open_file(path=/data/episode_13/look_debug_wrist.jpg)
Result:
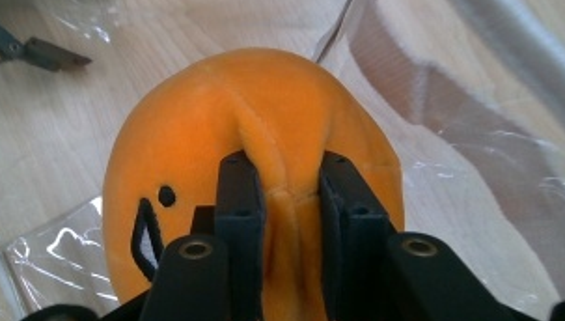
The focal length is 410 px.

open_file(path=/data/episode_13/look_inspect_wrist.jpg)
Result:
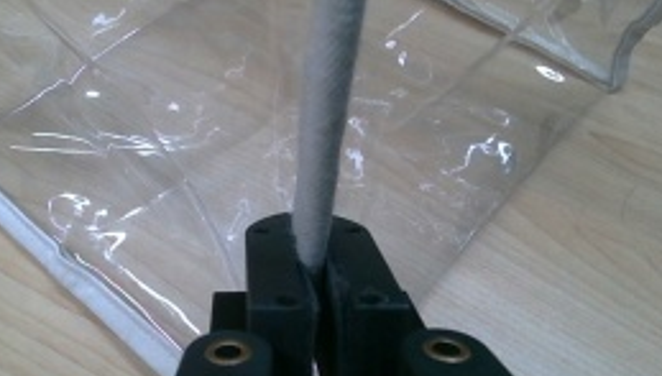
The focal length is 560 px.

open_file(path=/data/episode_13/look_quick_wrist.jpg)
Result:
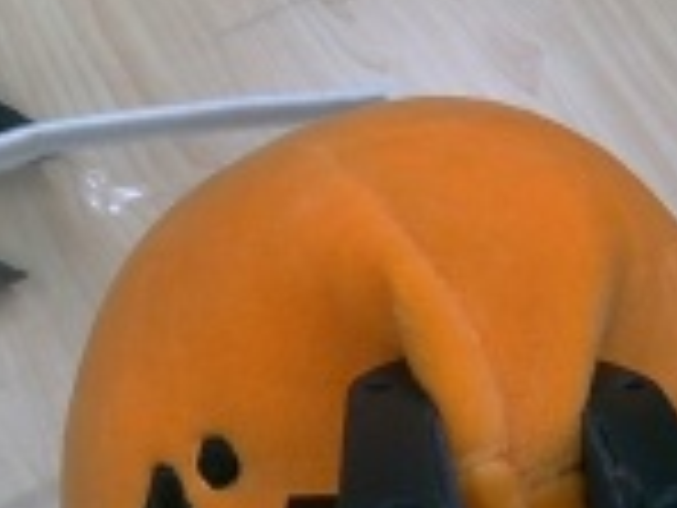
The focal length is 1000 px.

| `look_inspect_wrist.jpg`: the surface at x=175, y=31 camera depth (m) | 0.29 |
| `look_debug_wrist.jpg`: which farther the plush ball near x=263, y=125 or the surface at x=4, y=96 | surface at x=4, y=96 |
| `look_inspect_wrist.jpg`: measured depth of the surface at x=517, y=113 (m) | 0.28 |
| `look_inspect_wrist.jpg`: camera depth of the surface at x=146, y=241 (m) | 0.21 |
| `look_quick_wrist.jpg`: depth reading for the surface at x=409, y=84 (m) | 0.51 |
